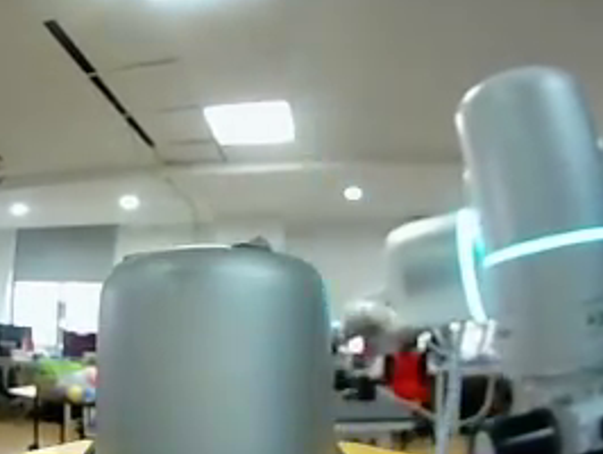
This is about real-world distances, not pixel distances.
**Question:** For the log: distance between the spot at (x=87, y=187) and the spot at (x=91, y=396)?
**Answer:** ~3.00 meters

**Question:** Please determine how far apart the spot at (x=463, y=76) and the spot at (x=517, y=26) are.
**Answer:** ~0.61 meters

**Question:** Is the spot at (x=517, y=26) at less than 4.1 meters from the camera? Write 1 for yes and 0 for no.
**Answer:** 1

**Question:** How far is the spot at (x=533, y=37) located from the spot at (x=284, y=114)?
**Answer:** ~1.86 meters

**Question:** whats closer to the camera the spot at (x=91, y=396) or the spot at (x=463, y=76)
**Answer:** the spot at (x=91, y=396)

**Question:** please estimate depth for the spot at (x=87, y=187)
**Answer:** ~4.41 meters

